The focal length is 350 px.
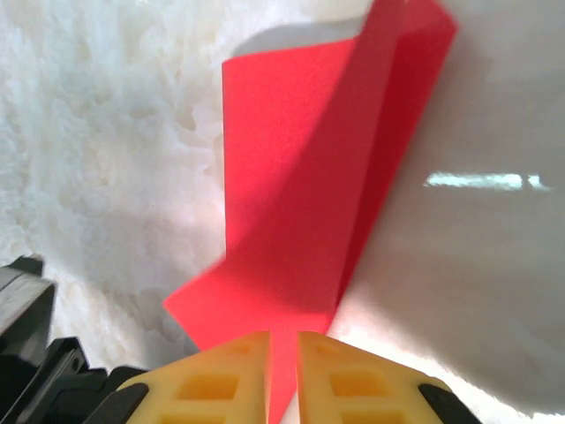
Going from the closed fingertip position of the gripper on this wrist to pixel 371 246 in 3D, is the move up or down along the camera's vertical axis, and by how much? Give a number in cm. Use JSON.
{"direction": "up", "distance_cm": 2.7}

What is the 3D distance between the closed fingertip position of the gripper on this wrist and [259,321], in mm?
38

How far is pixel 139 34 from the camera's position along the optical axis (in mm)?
149

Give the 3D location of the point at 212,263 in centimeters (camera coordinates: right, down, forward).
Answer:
(-2.9, 2.0, 14.5)

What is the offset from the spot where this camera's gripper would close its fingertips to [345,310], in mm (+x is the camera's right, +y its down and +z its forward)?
(19, -6, 13)

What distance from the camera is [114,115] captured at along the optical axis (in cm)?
17.5

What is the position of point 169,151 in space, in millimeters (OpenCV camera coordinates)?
(-49, -28, 150)

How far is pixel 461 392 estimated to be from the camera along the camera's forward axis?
0.089 metres

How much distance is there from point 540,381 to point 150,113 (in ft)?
0.534

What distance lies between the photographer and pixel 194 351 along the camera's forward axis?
0.166 metres

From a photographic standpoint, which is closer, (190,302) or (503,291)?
(503,291)

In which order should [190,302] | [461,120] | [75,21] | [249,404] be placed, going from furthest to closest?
1. [75,21]
2. [190,302]
3. [461,120]
4. [249,404]

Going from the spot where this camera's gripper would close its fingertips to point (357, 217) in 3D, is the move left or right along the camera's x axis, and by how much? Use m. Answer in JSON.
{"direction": "right", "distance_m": 0.020}

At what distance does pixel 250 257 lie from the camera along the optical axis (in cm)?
12.8

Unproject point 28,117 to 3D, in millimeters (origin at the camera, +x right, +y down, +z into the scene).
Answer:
(-188, -73, 254)

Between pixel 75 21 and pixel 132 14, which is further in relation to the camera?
pixel 75 21

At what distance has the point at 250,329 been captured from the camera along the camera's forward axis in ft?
0.441

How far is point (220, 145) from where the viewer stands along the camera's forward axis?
0.424ft

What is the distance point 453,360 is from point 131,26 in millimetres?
175

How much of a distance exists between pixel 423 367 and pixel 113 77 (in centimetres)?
18.0

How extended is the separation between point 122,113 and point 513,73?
16.2 centimetres

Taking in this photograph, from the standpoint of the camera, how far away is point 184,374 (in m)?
0.067

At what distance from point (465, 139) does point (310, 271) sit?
59 millimetres

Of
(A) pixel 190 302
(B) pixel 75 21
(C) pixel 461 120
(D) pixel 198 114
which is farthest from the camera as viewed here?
(B) pixel 75 21

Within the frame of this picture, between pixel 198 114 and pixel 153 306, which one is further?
pixel 153 306

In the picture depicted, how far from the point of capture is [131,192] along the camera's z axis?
17.7cm
